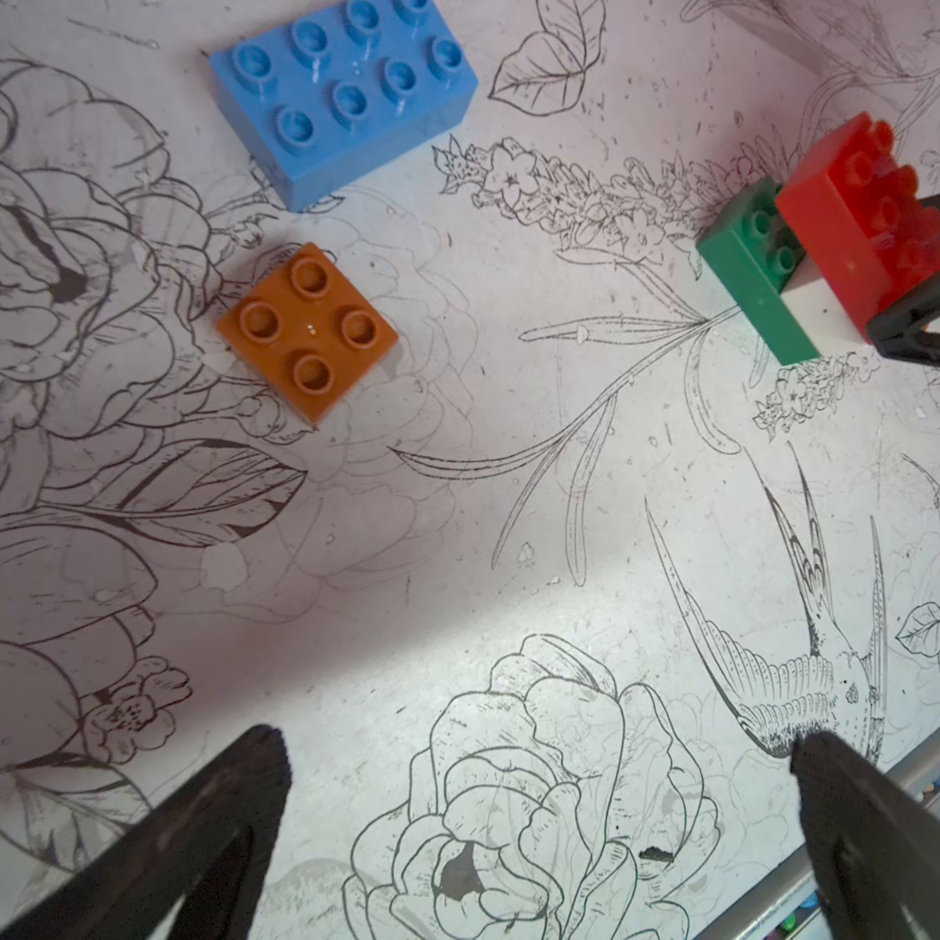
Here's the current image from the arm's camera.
1. Is the red brick seen at column 851, row 212 within a radius of 5 inches around the gripper fingertips?
No
2. Is the white brick seen at column 822, row 305 within a radius of 4 inches around the gripper fingertips?
No
